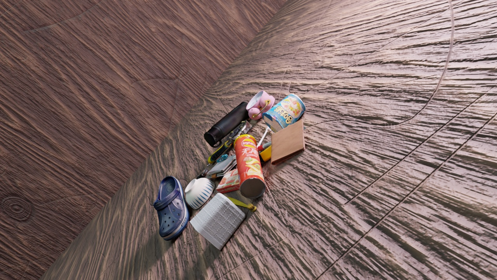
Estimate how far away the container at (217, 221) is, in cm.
92.7
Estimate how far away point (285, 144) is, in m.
1.027
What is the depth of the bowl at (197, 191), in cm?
125.7
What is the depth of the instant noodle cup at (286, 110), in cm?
108.7
